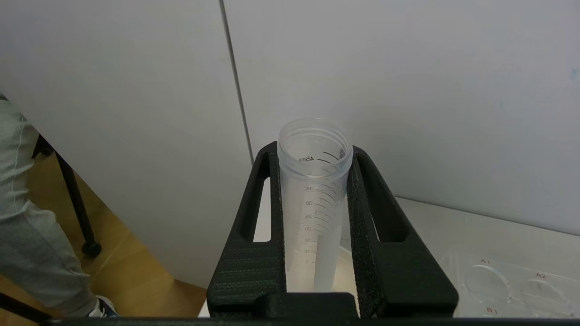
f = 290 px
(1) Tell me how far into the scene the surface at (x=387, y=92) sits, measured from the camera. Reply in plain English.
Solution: The surface at (x=387, y=92) lies at roughly 10.3 in from the camera.
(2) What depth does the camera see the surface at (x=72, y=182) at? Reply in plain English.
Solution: From the viewpoint of this photo, the surface at (x=72, y=182) is 49.1 in away.
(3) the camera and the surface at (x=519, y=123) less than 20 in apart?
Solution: yes
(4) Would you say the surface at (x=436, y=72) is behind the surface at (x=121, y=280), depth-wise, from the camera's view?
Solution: no
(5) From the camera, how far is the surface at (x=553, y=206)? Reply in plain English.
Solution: Measured from the camera, the surface at (x=553, y=206) is 12.1 in away.
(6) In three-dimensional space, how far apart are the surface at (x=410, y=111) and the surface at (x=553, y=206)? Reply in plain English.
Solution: Straight-line distance, the surface at (x=410, y=111) to the surface at (x=553, y=206): 7.7 in.
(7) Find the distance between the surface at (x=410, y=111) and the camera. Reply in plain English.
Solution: The camera is separated from the surface at (x=410, y=111) by 10.7 in.
